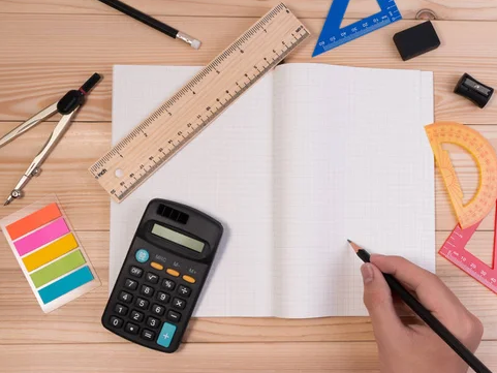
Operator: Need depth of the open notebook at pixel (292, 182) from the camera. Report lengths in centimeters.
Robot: About 58.6 centimeters.
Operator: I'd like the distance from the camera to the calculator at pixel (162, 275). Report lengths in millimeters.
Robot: About 577 millimeters.
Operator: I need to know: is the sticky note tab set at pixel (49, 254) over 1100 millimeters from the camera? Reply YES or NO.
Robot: NO.
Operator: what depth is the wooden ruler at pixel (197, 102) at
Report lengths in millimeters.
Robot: About 594 millimeters.
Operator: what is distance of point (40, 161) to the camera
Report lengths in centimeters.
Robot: About 58.7 centimeters.
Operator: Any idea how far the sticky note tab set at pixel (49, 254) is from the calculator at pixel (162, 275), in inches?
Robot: About 3.4 inches.
